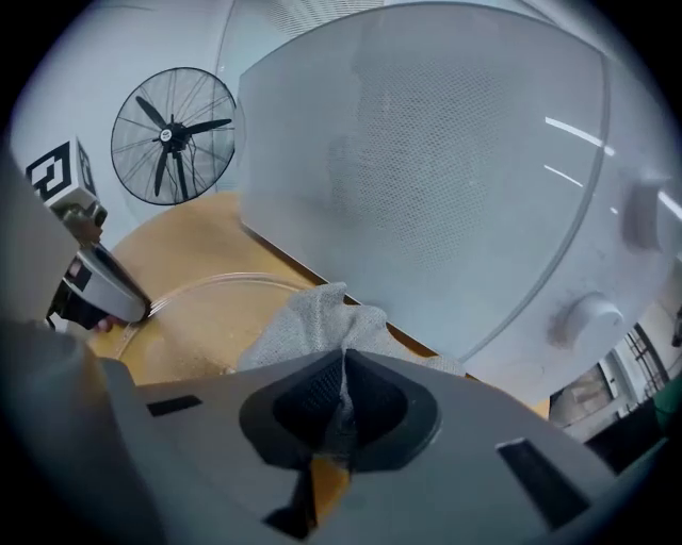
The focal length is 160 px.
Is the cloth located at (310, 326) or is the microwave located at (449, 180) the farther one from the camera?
the cloth
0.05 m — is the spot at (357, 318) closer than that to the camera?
no
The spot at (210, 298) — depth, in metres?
approximately 0.140 m
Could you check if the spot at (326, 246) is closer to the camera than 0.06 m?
no
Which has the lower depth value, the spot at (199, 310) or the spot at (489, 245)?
the spot at (489, 245)
